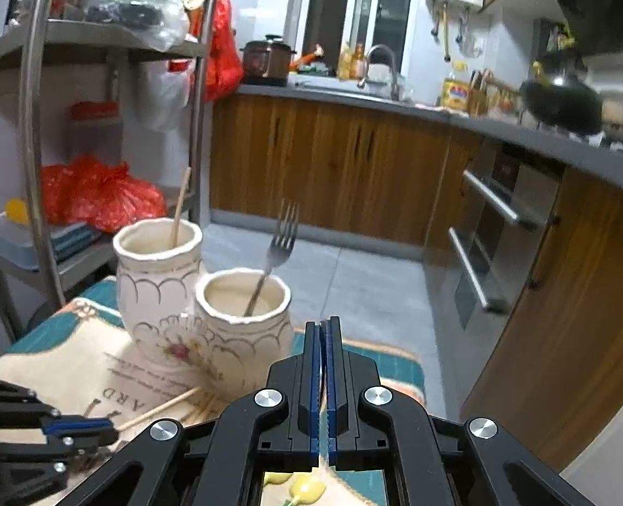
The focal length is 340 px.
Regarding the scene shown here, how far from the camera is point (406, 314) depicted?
132.9cm

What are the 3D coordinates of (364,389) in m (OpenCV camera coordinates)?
(0.014, 0.035, 0.082)

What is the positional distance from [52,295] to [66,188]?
9.60 inches

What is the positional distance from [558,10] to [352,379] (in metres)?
1.860

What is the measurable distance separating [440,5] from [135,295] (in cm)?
224.6

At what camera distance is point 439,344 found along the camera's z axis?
43.78 inches

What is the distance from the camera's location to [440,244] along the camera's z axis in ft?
4.550

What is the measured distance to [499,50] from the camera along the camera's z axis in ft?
4.684

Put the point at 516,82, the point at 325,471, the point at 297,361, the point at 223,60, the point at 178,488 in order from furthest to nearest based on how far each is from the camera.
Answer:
the point at 516,82 > the point at 223,60 > the point at 325,471 > the point at 297,361 > the point at 178,488

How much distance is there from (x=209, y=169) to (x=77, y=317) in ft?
5.070

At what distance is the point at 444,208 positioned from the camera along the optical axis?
4.619ft

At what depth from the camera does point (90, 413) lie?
0.233 m

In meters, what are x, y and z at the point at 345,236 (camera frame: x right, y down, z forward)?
(0.178, -0.089, 1.768)

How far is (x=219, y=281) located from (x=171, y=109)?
98.6 centimetres

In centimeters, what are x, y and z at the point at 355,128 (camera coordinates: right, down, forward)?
(20.6, -59.4, 152.3)

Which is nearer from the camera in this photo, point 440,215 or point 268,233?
point 440,215

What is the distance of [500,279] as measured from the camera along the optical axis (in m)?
0.707

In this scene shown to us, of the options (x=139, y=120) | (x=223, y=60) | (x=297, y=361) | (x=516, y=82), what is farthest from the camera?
(x=516, y=82)

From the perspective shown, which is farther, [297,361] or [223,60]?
[223,60]

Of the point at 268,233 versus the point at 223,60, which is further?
the point at 268,233

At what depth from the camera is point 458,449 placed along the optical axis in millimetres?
65

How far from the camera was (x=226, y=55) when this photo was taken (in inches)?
51.73

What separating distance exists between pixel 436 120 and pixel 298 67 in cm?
108.7
